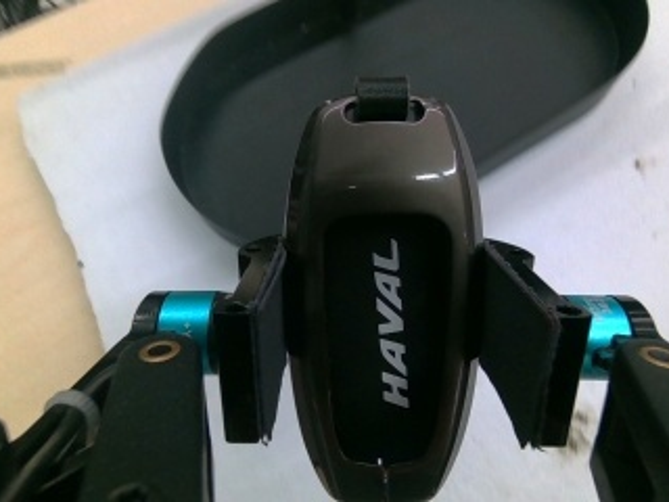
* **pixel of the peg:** can't see any peg
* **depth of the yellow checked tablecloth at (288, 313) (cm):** not visible
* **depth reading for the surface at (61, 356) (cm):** 25
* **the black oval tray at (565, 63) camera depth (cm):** 28
